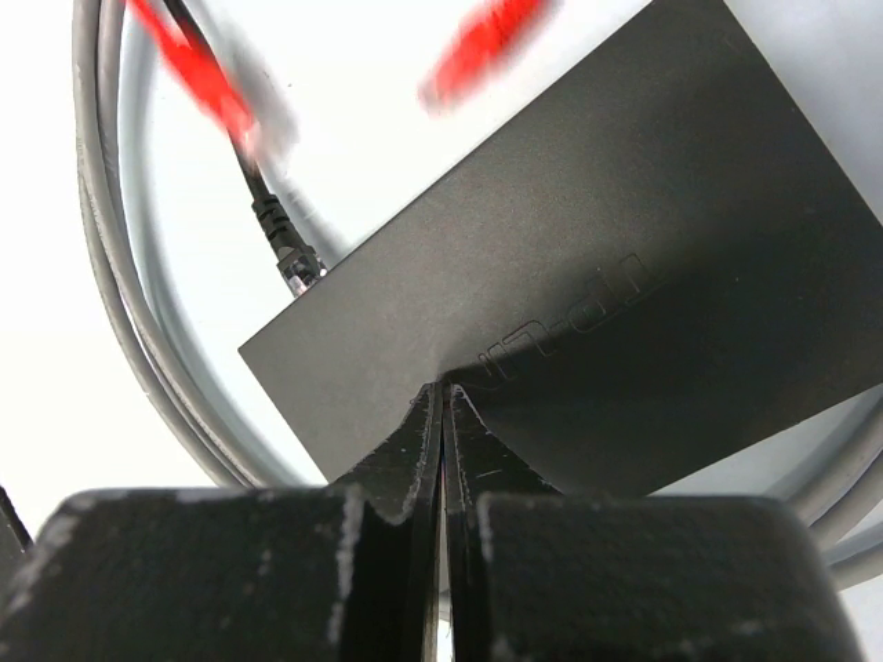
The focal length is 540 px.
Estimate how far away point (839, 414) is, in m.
0.136
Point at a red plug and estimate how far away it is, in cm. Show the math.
Position in the image: (491, 28)
Edge pixels: (461, 27), (496, 60)
Span in the image = √((496 - 461)² + (60 - 27)²) = 48 px
Actual span ≈ 1.3 cm
Distance from the camera = focal length × actual span / span in the image = 540 × 1.3 / 48 = 14.6 cm
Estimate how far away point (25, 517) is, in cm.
24.7
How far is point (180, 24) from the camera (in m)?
0.167
